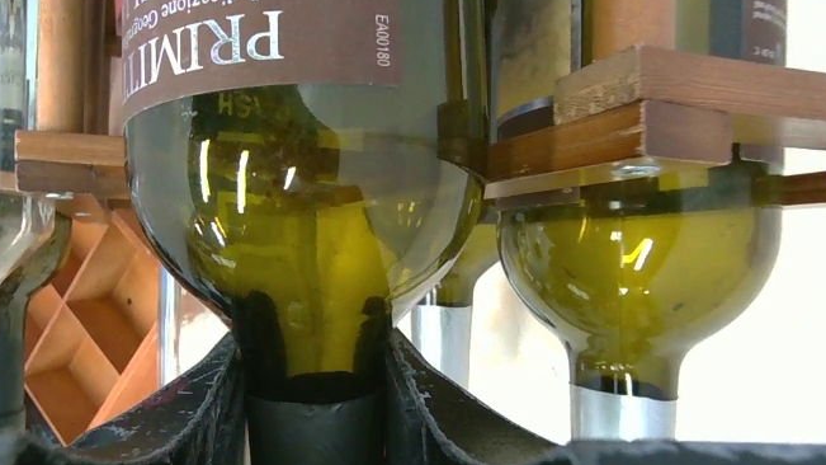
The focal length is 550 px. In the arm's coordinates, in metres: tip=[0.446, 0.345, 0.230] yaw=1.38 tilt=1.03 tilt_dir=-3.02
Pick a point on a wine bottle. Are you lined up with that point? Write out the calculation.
Wine bottle: at (638, 263)
Going straight down, the gripper lands at: (436, 316)
Gap right in the picture ≈ 0.078 m
Gap up in the picture ≈ 0.017 m
Picture right, in the arm's axes = (cos(yaw), sin(yaw)) = (cos(1.38), sin(1.38)) = (0.190, 0.982)
Picture up, in the arm's axes = (-sin(yaw), cos(yaw)) = (-0.982, 0.190)
Move = gap right × picture right + gap up × picture up = 0.078 × (0.190, 0.982) + 0.017 × (-0.982, 0.190) = (-0.002, 0.080) m
New position = tip + move = (0.446, 0.345) + (-0.002, 0.080) = (0.444, 0.425) m
Distance to move = √((-0.002)² + 0.080²) = 0.080 m
Lined up (within 0.02 m)? 0.080 ≥ 0.02, so no
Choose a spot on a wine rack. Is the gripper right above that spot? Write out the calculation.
Wine rack: at (94, 310)
Going straight down, the gripper lands at: (436, 316)
Gap right in the picture ≈ -0.296 m
Gap up in the picture ≈ -0.002 m
Picture right, in the arm's axes = (cos(yaw), sin(yaw)) = (cos(1.38), sin(1.38)) = (0.190, 0.982)
Picture up, in the arm's axes = (-sin(yaw), cos(yaw)) = (-0.982, 0.190)
Move = gap right × picture right + gap up × picture up = -0.296 × (0.190, 0.982) + (-0.002) × (-0.982, 0.190) = (-0.054, -0.291) m
New position = tip + move = (0.446, 0.345) + (-0.054, -0.291) = (0.392, 0.054) m
Distance to move = √((-0.054)² + (-0.291)²) = 0.296 m
Lined up (within 0.02 m)? 0.296 ≥ 0.02, so no
